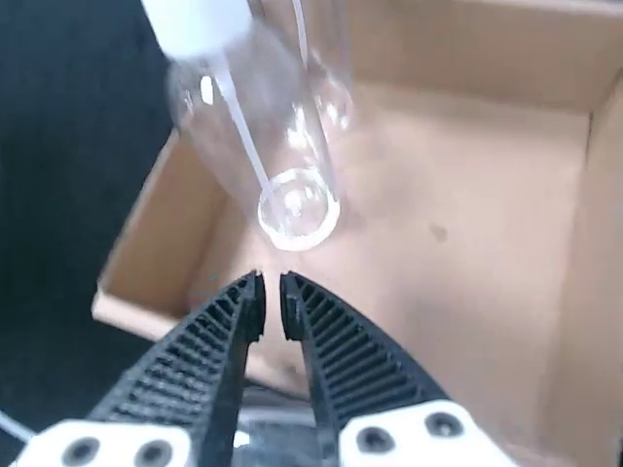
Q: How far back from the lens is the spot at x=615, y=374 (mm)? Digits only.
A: 114
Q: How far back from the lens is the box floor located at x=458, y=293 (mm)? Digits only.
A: 172
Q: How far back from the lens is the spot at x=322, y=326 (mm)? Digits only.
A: 106
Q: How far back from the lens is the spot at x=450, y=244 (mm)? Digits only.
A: 180
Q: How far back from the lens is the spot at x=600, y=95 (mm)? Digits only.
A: 177
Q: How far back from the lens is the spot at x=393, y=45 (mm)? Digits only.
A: 191
